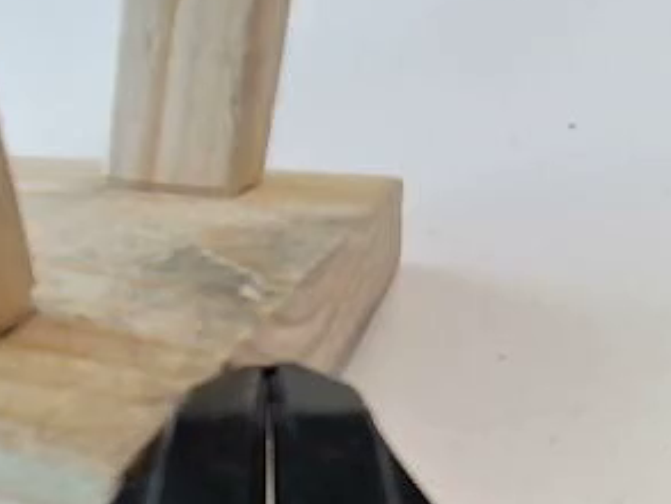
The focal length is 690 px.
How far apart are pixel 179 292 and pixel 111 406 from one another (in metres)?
0.033

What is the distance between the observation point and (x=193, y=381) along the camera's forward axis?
99 mm

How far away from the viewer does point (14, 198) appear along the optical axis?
10.7 centimetres

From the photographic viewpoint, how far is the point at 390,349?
16.9cm

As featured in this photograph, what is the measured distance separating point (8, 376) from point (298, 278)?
5.4cm

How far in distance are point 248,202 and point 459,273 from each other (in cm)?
5.9

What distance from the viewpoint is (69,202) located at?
161mm

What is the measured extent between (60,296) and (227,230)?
0.129 ft

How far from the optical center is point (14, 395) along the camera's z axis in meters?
0.096

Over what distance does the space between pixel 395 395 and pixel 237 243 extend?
51mm

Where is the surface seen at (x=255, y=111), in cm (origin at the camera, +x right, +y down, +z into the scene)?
(-1.8, -3.1, 16.1)

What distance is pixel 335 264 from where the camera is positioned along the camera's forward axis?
142 millimetres

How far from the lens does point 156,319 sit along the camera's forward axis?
11.5 cm

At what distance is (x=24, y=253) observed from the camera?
4.36 inches

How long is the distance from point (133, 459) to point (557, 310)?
116mm

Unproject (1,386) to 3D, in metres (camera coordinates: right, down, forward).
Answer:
(-0.050, 0.020, 0.098)

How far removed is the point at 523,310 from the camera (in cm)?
17.1

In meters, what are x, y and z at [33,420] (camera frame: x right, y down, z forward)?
(-0.043, 0.023, 0.092)
